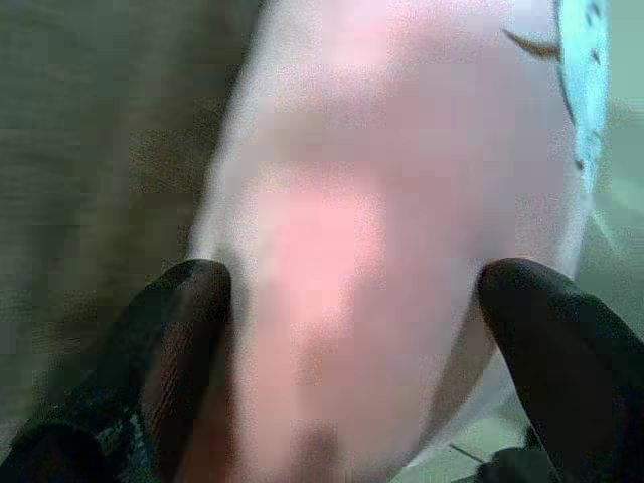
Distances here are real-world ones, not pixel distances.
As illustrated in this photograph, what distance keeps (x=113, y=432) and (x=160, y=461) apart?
15 mm

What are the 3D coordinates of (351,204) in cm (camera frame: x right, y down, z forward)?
(0.6, -0.8, 8.7)

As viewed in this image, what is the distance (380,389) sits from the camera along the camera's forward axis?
84 mm

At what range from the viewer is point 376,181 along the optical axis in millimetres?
88

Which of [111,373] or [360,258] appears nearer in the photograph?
[111,373]

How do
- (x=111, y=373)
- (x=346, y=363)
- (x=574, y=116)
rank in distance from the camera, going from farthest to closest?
(x=574, y=116) → (x=346, y=363) → (x=111, y=373)

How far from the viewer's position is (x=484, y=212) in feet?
0.312

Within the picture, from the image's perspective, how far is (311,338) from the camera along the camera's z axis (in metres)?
0.082

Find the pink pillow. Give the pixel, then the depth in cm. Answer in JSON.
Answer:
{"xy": [372, 222], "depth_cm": 8.7}

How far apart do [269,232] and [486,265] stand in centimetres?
5.1

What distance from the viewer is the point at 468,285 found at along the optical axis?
0.307ft

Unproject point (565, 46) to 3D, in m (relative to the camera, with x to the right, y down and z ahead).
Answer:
(0.066, -0.054, 0.111)

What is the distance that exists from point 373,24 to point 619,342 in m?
0.082

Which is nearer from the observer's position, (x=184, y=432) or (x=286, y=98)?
(x=184, y=432)

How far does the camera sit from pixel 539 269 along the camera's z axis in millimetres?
86

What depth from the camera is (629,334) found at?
0.217 ft

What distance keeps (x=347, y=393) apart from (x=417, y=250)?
33 mm

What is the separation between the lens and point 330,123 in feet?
0.300
